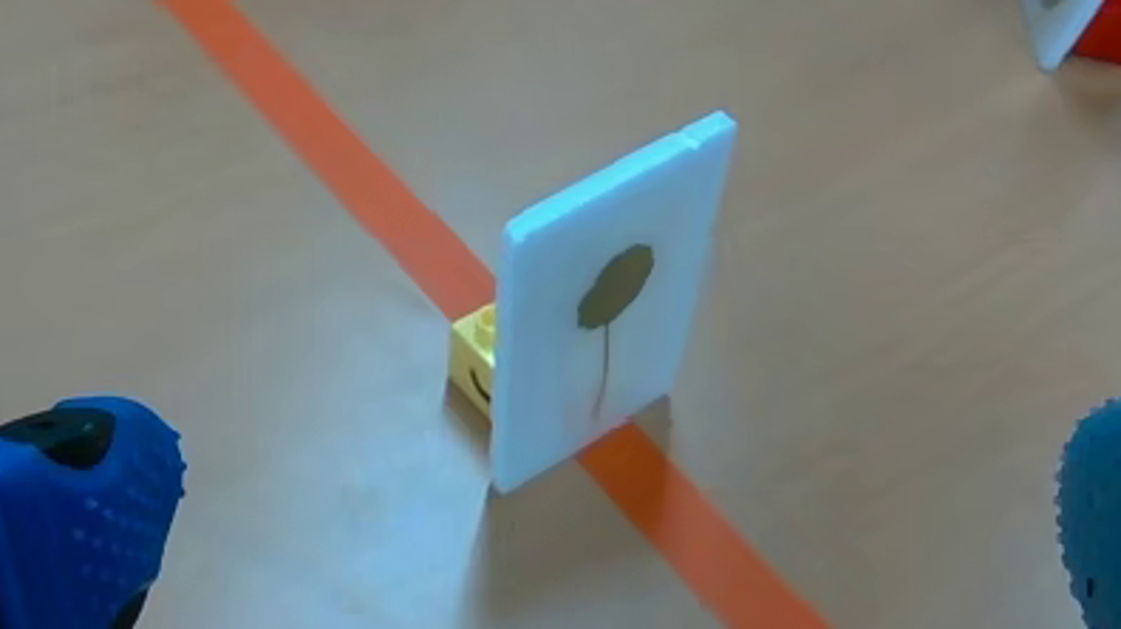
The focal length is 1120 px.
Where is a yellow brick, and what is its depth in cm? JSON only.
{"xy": [471, 361], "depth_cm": 26.5}
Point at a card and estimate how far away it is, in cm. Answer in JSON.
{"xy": [612, 301], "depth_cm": 22.9}
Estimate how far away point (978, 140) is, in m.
0.359
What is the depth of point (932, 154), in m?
0.351
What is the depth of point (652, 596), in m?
0.247
